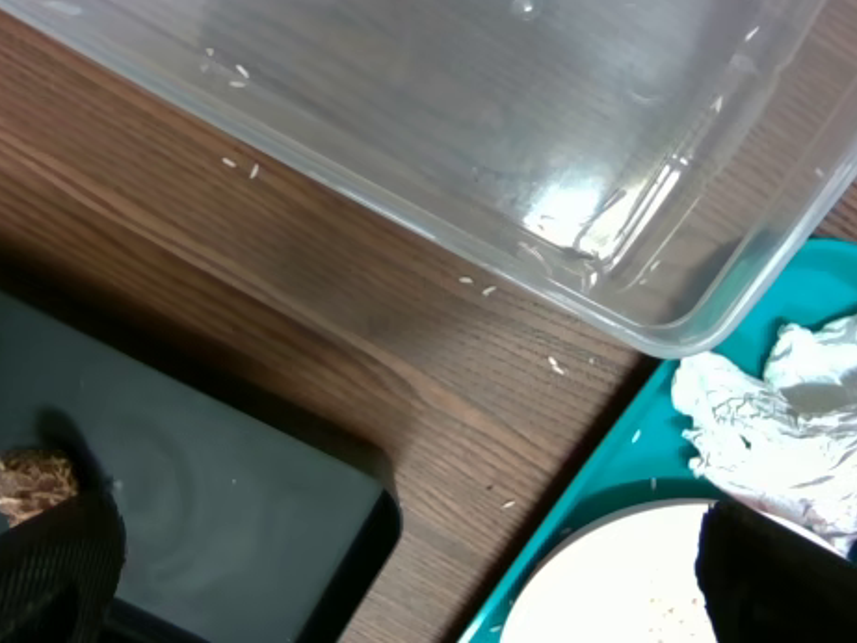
the teal tray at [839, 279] ahead of fingertips along the approach axis: 173 millimeters.
side offset from the gripper to the teal tray: Right by 189 millimeters.
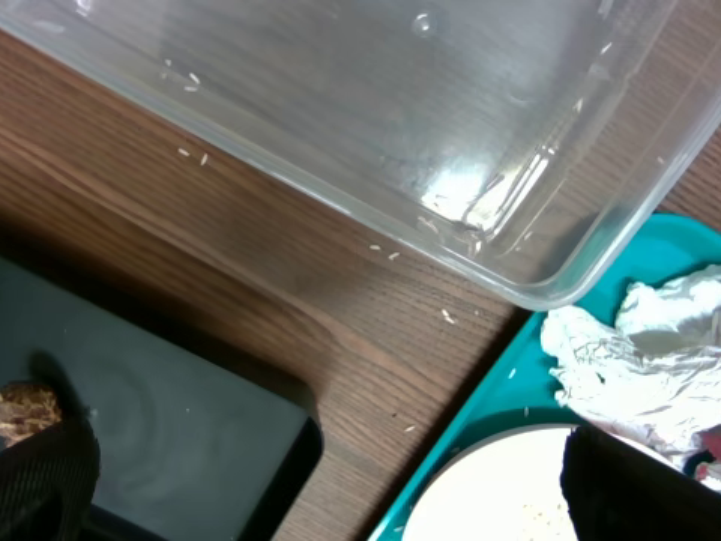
the teal tray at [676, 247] ahead of fingertips along the approach axis: 173 millimeters.
side offset from the gripper to the teal tray: Right by 189 millimeters.
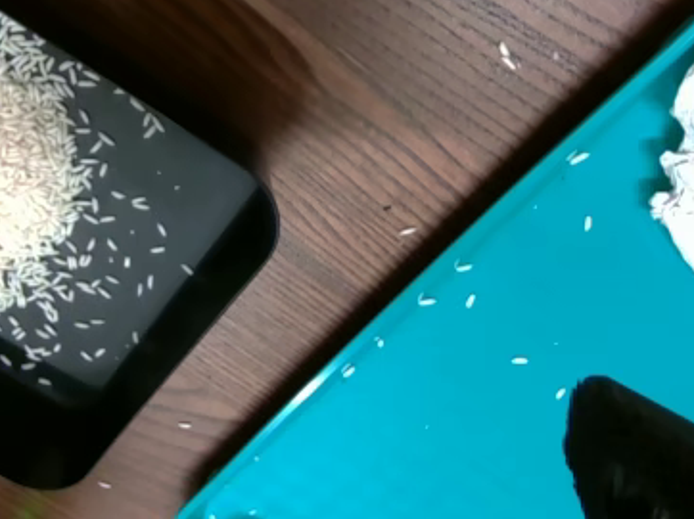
the teal tray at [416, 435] ahead of fingertips along the approach axis: 139 millimeters.
side offset from the gripper to the teal tray: Right by 69 millimeters.
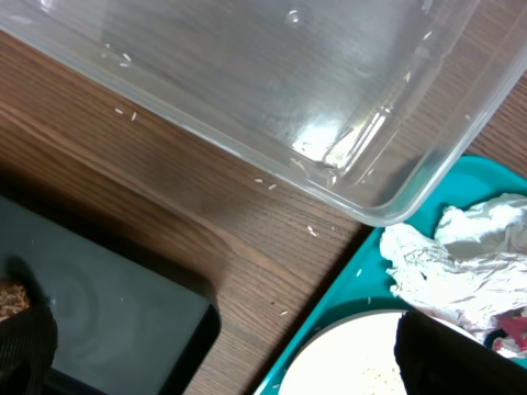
the teal tray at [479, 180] ahead of fingertips along the approach axis: 173 millimeters.
side offset from the gripper to the teal tray: Right by 189 millimeters.
